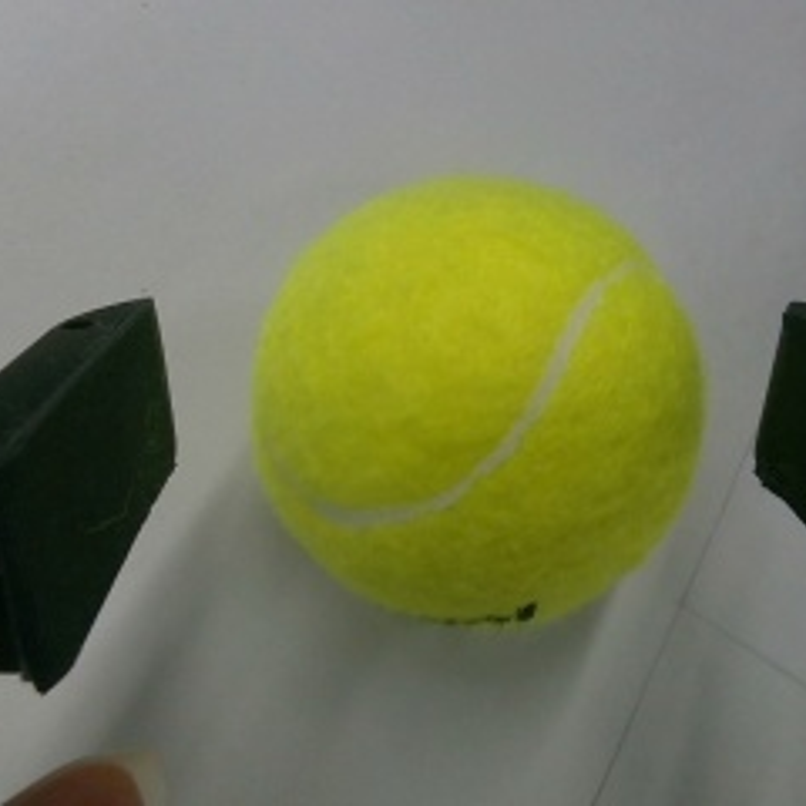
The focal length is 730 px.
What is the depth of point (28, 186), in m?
0.149
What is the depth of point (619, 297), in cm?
8.8
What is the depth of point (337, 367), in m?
0.085
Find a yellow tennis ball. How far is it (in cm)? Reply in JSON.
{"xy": [475, 404], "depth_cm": 8.0}
